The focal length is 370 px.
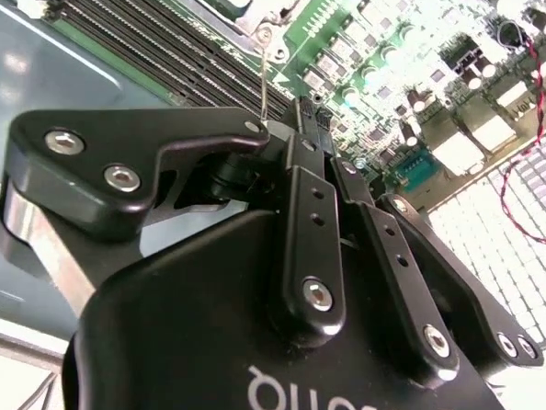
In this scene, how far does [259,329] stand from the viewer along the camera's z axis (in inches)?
2.65

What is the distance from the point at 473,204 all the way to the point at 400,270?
4.75 inches

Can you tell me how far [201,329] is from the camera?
0.06m

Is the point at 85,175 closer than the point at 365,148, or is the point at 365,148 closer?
the point at 85,175

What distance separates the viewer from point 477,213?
18.2cm

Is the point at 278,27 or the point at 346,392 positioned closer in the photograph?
the point at 346,392

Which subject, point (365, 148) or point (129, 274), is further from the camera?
point (365, 148)

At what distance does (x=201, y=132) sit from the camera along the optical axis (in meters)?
0.10

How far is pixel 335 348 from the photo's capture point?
0.236 ft

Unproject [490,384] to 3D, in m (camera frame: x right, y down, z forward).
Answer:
(0.054, 0.045, 0.090)

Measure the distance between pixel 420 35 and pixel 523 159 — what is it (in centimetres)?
7.8

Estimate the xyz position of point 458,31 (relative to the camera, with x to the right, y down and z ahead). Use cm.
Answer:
(9.2, -8.6, 17.9)

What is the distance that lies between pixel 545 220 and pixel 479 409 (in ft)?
0.36

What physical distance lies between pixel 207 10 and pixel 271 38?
34mm

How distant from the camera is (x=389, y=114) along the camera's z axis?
8.26 inches

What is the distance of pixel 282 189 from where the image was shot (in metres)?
0.10

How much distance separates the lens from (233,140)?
11.0 cm

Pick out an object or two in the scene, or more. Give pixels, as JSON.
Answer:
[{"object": "thin wire locking lever", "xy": [264, 75]}]
